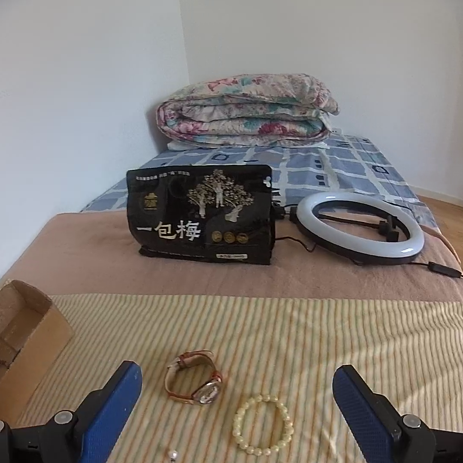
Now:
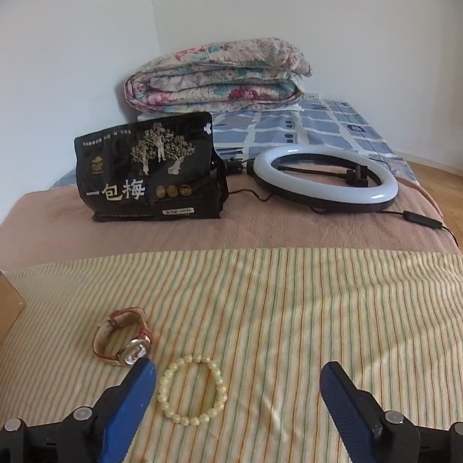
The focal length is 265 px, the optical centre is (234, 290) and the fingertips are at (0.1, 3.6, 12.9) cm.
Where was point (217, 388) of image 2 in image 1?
[285, 424]
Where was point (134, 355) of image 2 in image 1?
[207, 395]
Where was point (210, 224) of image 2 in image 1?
[262, 271]
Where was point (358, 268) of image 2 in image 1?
[394, 319]
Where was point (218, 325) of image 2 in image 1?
[282, 369]
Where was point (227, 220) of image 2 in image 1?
[277, 268]
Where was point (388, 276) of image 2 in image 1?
[417, 325]
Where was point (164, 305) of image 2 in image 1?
[230, 349]
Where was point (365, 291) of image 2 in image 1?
[400, 339]
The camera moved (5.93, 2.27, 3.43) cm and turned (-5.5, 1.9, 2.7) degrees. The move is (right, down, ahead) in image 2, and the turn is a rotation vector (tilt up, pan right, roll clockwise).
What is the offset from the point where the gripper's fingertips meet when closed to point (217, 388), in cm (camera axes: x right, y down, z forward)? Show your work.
In image 1: (285, 424)
Lens distortion: too large to triangulate
Depth ≈ 20.0 cm
Right of the camera ≈ -1.3 cm
Down from the camera ≈ 7.8 cm
Offset = (right, down, depth) − fingertips = (-1.3, 7.8, 20.0) − (0.1, 3.6, 12.9) = (-1.4, 4.2, 7.1) cm
Between the fingers? no
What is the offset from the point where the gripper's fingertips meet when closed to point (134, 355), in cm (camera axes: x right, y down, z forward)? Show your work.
In image 1: (207, 395)
Lens distortion: too large to triangulate
Depth ≈ 22.0 cm
Right of the camera ≈ -9.0 cm
Down from the camera ≈ 5.8 cm
Offset = (right, down, depth) − fingertips = (-9.0, 5.8, 22.0) − (0.1, 3.6, 12.9) = (-9.1, 2.2, 9.1) cm
Between the fingers? no
